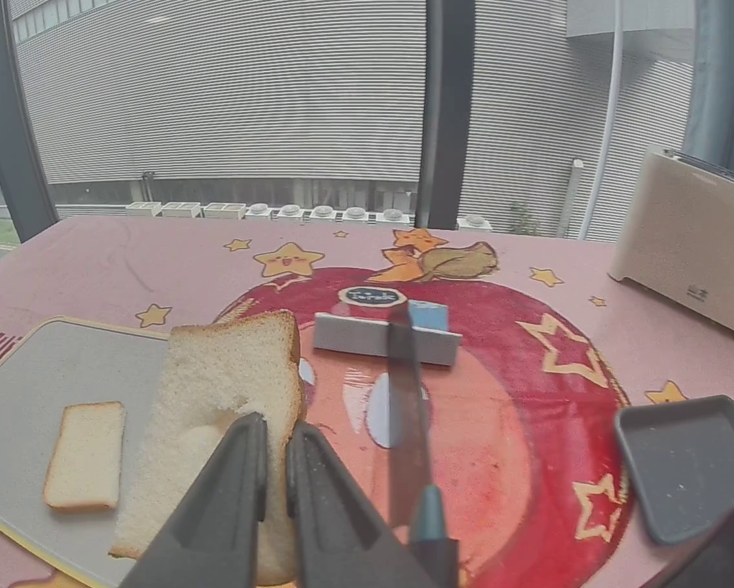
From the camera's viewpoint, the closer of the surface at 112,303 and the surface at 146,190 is the surface at 112,303.
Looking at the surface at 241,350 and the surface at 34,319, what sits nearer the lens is the surface at 241,350.
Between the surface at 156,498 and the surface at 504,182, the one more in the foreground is the surface at 156,498.
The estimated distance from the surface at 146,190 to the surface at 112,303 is 85 cm.
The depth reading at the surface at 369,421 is 23 cm.
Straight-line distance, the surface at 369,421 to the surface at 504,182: 79 cm.
